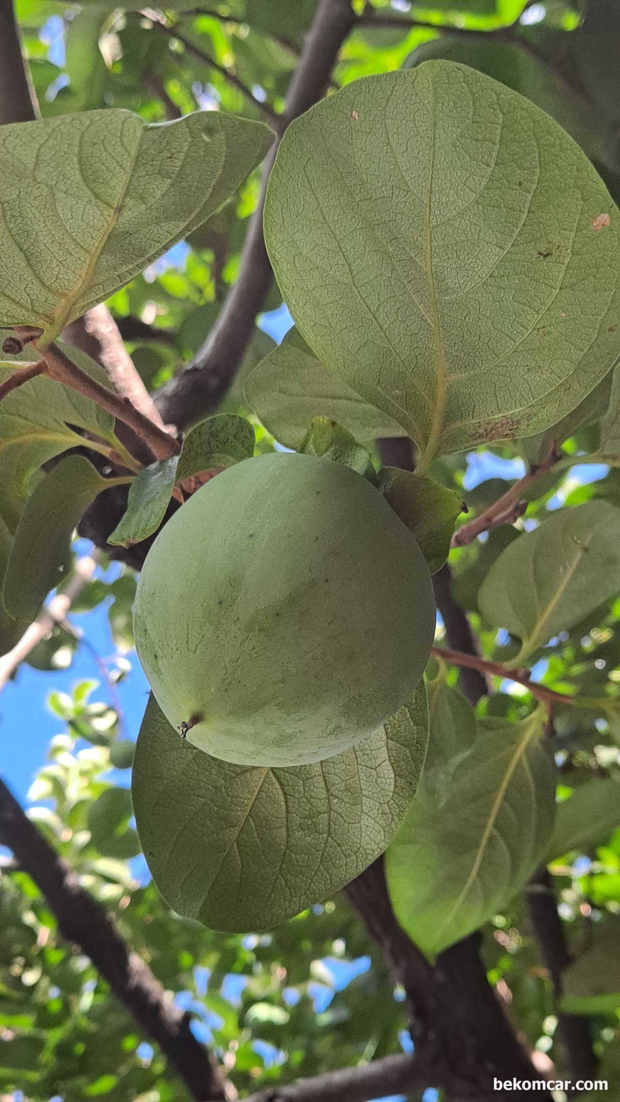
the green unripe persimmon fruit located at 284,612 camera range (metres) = 0.200
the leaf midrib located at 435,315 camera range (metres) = 0.226
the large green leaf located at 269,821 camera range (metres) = 0.268
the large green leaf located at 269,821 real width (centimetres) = 6.6
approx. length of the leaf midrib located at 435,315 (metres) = 0.090
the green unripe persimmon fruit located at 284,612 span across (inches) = 2.4
